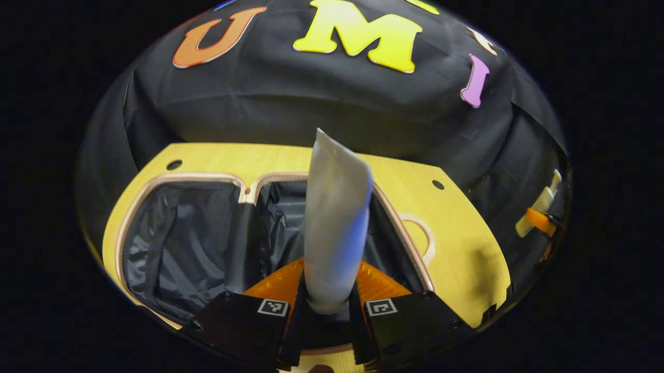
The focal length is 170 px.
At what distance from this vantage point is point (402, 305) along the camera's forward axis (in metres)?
0.057

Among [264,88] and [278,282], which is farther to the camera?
[264,88]

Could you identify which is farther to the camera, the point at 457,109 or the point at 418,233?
the point at 457,109

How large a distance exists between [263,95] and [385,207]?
41.0 centimetres

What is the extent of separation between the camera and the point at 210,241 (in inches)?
6.27

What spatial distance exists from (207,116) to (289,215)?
1.362 ft

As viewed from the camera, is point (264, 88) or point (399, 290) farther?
point (264, 88)

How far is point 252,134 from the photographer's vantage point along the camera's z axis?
41.6cm

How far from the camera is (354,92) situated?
358 millimetres

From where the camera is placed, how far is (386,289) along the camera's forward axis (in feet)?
0.273

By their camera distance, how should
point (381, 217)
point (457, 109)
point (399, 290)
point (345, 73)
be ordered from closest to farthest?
point (399, 290) < point (381, 217) < point (345, 73) < point (457, 109)

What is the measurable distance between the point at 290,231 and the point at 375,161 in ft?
1.188

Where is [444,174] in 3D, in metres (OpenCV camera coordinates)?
(0.458, -0.071, 0.563)

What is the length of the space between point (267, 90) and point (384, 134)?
1.194ft

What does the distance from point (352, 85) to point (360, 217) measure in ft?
1.371

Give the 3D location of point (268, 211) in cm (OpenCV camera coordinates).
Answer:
(-10.7, 4.2, 26.4)

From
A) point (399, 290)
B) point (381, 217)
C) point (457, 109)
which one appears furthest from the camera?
point (457, 109)

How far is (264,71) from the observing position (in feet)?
0.935

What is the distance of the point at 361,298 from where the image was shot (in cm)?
7.5

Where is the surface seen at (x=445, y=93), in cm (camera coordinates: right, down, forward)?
(37.3, -35.7, 35.6)

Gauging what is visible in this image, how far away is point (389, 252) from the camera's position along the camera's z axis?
22.5 cm

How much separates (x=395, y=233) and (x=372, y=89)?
39.4 centimetres

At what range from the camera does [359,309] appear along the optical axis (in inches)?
2.54
